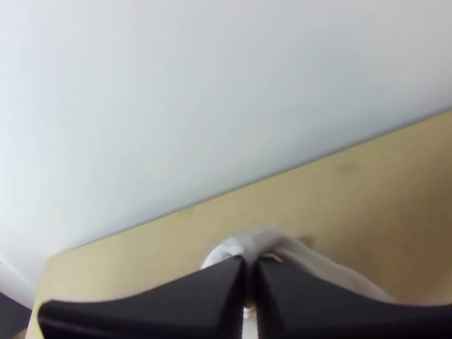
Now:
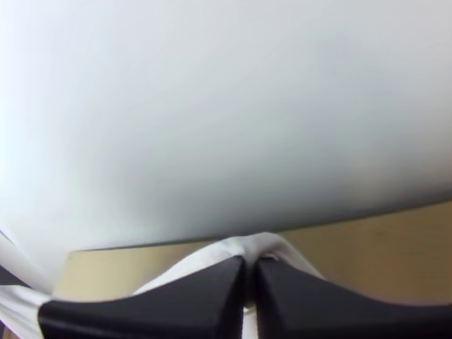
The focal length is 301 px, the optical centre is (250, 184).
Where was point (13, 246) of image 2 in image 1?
[1, 264]
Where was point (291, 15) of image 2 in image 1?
out of view
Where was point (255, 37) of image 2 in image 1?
out of view
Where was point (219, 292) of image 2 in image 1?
on the gripper
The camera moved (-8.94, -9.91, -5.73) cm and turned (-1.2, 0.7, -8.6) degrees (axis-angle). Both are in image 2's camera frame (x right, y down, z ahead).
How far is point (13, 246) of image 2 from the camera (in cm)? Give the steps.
In image 1: (1, 264)
Lens distortion: too large to triangulate
Depth: about 89.0 cm
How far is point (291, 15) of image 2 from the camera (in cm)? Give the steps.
In image 1: out of view, so can't triangulate
Depth: about 33.2 cm
